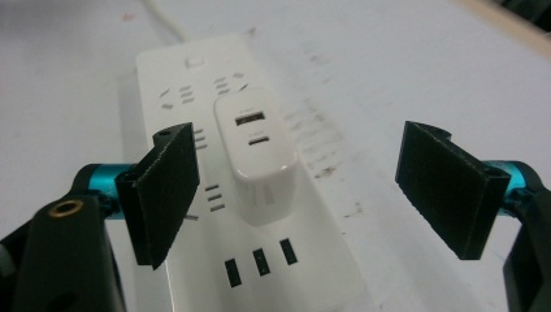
Q1. So which is further, the point at (495, 198) or the point at (428, 172)?
[A] the point at (495, 198)
[B] the point at (428, 172)
A1. B

Q2. Quick one: how much further out is the point at (243, 280) than the point at (471, 191)?
[A] 2 cm
[B] 1 cm
[C] 6 cm
[D] 3 cm
A2. C

Q3. So how far away from us is the point at (452, 56) in this picture?
[A] 10 cm
[B] 16 cm
[C] 27 cm
A3. C

Q4. How far is it from the point at (243, 280) over to the point at (428, 172)?
[A] 9 cm
[B] 6 cm
A4. A

Q5. Please compare the point at (226, 31) and the point at (437, 199) and say which is nearer to the camera.
[A] the point at (226, 31)
[B] the point at (437, 199)
A5. B

Q6. Quick check: how far is the point at (452, 56) from the point at (495, 198)?
[A] 15 cm
[B] 26 cm
A6. B

